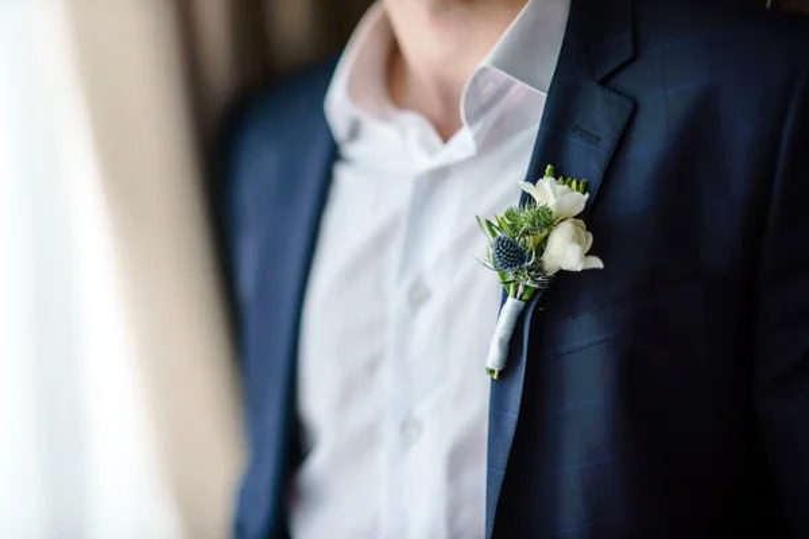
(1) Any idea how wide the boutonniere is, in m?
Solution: 0.07 meters.
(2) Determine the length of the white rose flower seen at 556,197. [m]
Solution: 0.04 meters.
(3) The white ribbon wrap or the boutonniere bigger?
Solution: The boutonniere.
